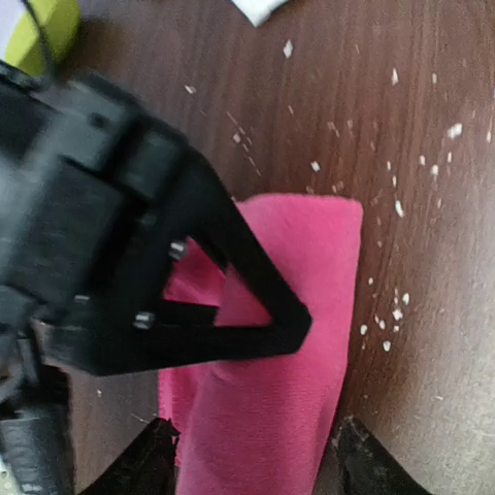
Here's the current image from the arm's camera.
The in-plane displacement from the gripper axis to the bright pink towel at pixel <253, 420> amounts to 0.001 meters left and 0.024 meters down.
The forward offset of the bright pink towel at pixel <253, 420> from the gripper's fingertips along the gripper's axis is 0.027 meters.
